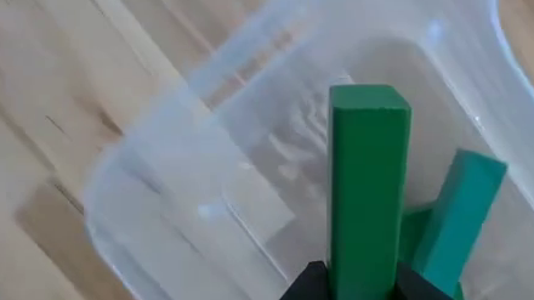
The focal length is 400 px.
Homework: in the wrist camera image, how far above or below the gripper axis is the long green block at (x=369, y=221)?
Up by 26 millimetres

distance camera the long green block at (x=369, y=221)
About 78 millimetres

